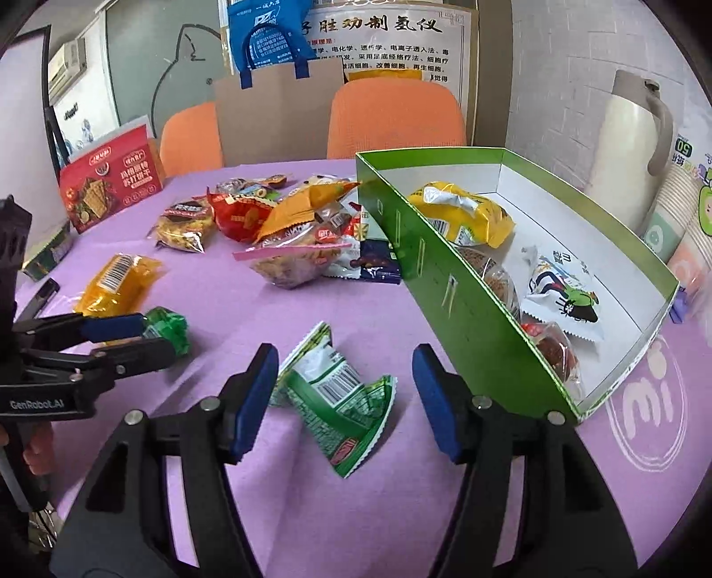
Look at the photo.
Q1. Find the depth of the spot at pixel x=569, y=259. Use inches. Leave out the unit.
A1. 6.8

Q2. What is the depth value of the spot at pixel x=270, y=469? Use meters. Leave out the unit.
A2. 0.114

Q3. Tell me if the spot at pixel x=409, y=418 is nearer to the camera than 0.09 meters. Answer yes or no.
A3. no

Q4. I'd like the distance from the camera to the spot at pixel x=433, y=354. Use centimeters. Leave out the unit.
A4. 10.5

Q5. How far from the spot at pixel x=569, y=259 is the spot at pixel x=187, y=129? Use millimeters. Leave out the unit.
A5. 1105

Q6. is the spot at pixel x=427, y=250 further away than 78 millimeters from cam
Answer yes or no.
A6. yes

